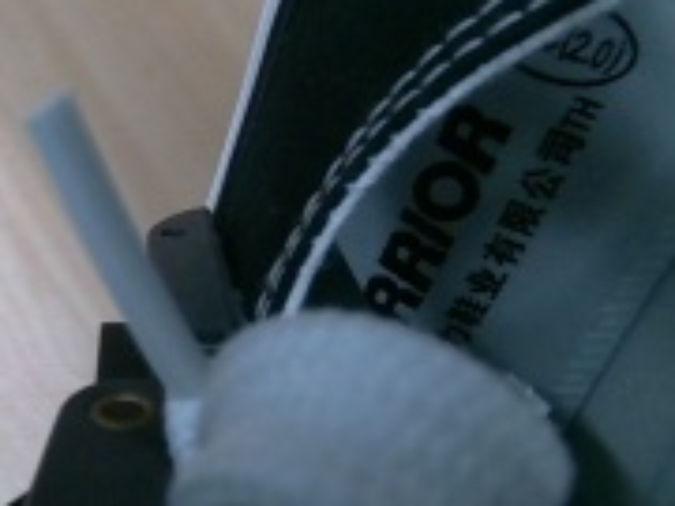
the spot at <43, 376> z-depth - 20 centimetres
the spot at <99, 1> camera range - 20 centimetres
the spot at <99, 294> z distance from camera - 20 centimetres
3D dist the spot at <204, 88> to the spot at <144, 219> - 4 centimetres
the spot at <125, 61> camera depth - 20 centimetres
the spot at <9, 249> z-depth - 20 centimetres
